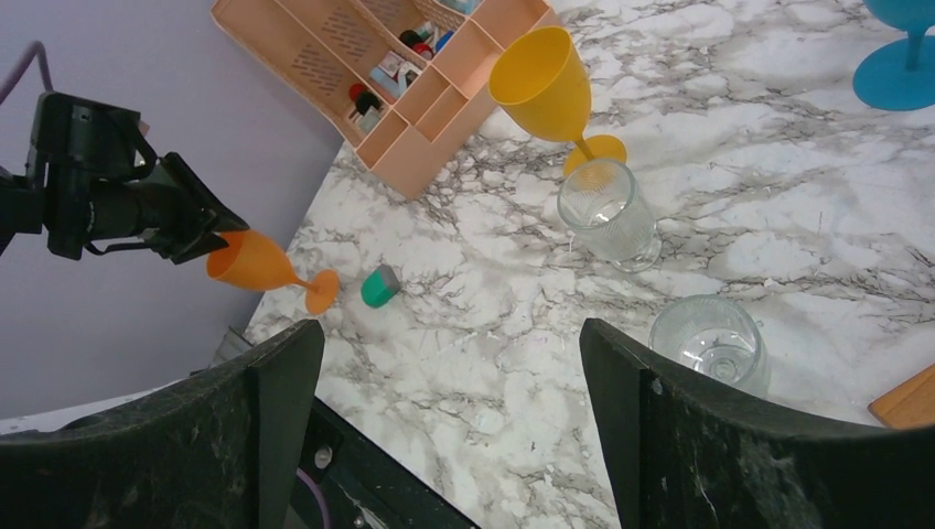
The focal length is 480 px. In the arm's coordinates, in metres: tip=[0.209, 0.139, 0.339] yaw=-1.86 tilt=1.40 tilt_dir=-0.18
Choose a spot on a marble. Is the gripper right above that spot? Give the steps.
Marble: pixel (784, 171)
Where the gripper would land: (686, 449)
Gap right in the picture ≈ 0.135 m
Gap up in the picture ≈ 0.228 m
Picture right, in the arm's axes = (cos(yaw), sin(yaw)) = (cos(-1.86), sin(-1.86)) = (-0.285, -0.958)
Picture up, in the arm's axes = (-sin(yaw), cos(yaw)) = (0.958, -0.285)
Move = gap right · picture right + gap up · picture up = 0.135 · (-0.285, -0.958) + 0.228 · (0.958, -0.285) = (0.180, -0.194) m
Target = tip + move = (0.209, 0.139) + (0.180, -0.194) = (0.389, -0.055) m
Distance to move = √(0.180² + (-0.194)²) = 0.265 m
Lined up (within 0.02 m)? 0.265 ≥ 0.02, so no
